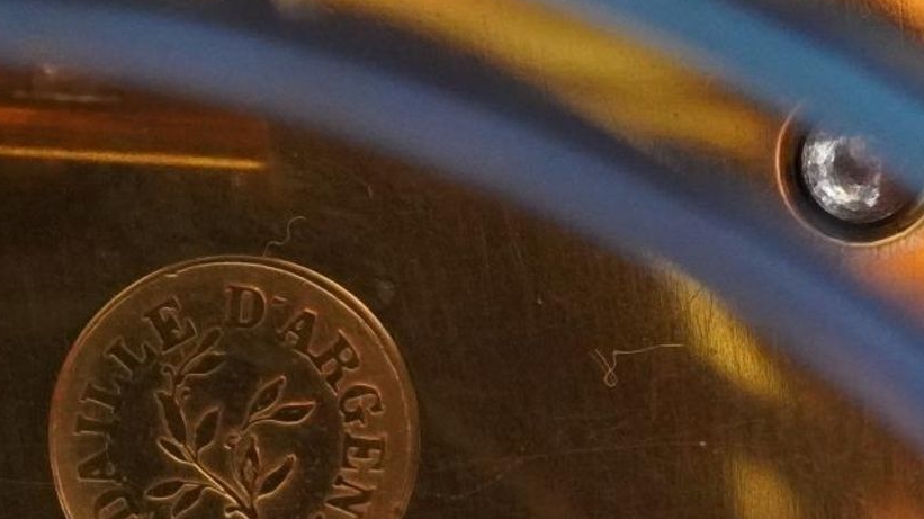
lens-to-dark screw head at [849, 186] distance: 9 centimeters
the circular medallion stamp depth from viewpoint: 9 centimeters
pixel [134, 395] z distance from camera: 9 centimeters
